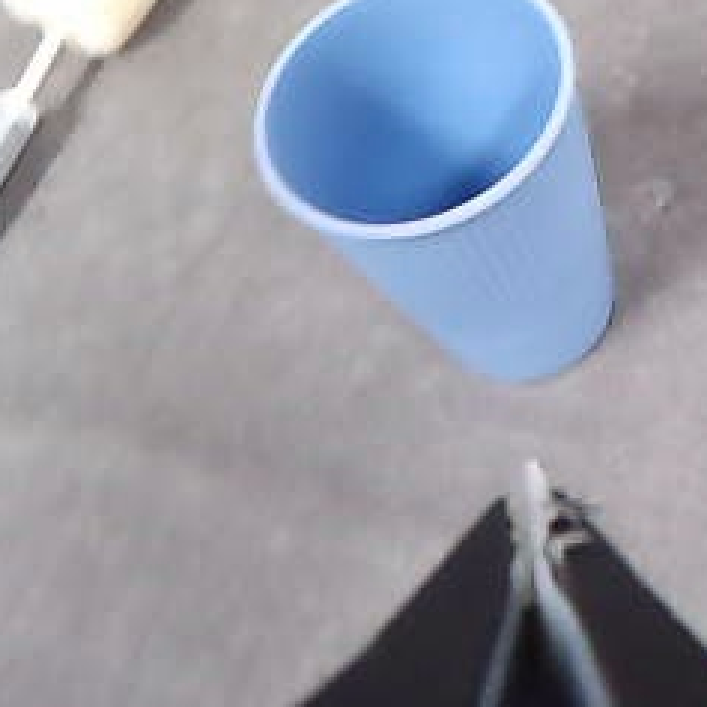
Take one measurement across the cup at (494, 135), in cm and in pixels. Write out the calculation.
Real size ≈ 7.5 cm
Opposite edges: (368, 278), (572, 48)
Size in the image = √((572 − 368)² + (278 − 48)²) = 307 px
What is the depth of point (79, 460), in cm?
42.8
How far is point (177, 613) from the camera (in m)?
0.393
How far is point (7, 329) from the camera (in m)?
0.462
